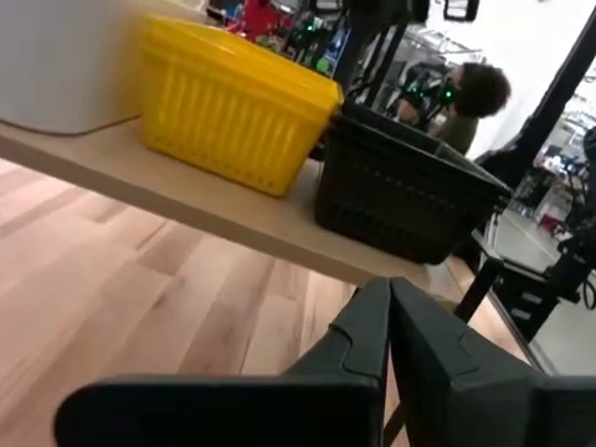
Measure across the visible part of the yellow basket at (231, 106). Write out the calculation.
True size ~ 11.1 cm
Edge pixels: (138, 69), (317, 142)
Apparent size = sqrt((317 - 138)**2 + (142 - 69)**2) = 193 px
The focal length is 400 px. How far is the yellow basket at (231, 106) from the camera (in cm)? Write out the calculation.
Distance from the camera = focal length * true size / apparent size = 400 * 11.1 / 193 = 23.0 cm
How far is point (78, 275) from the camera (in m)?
0.338
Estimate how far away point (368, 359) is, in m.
0.062
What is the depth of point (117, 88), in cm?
23.8
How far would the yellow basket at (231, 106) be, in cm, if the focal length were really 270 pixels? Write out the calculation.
Distance from the camera = focal length * true size / apparent size = 270 * 11.1 / 193 = 15.5 cm
